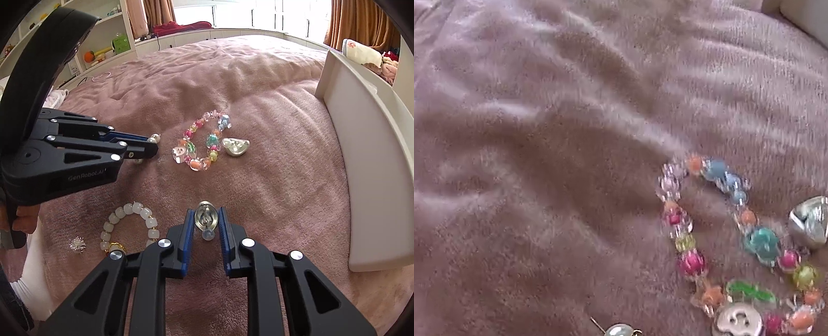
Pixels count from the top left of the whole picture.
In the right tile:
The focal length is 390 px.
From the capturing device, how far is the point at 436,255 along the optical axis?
0.136 metres

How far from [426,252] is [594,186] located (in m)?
0.076

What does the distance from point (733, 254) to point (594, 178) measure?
0.224ft

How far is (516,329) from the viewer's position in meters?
0.125

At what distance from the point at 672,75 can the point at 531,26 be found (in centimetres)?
9.6

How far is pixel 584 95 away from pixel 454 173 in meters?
0.075

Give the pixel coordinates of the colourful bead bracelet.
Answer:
[734,251]

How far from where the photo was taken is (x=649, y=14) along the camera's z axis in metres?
0.273

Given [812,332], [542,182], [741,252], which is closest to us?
[812,332]

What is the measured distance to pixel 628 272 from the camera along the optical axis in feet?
0.476

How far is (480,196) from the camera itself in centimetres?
15.8

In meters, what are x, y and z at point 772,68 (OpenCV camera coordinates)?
(0.094, -0.068, 0.232)

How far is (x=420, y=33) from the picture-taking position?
0.347 m

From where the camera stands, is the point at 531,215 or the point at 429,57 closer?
the point at 531,215

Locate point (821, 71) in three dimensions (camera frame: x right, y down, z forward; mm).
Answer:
(132, -73, 237)

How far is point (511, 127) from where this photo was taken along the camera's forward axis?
0.181m

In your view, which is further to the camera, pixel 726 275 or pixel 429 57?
pixel 429 57

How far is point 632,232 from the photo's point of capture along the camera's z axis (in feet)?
0.517
